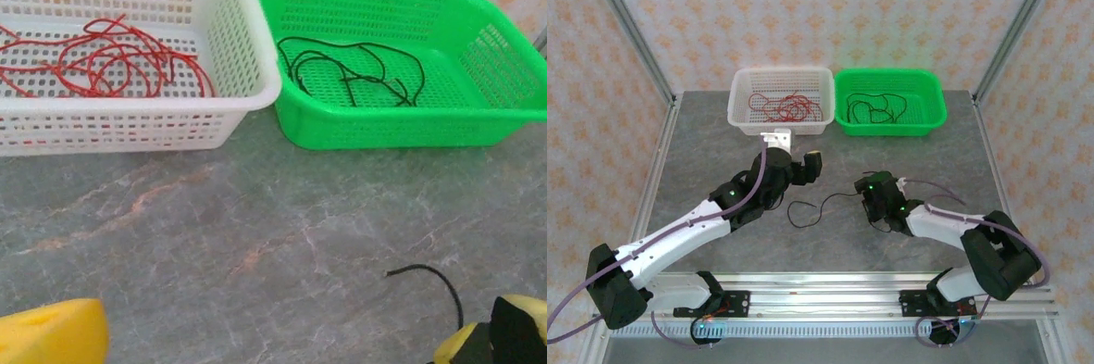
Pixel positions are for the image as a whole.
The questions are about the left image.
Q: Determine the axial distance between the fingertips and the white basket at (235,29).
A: 403 mm in the pointing direction.
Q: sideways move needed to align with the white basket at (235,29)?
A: 64 mm to the left, more or less.
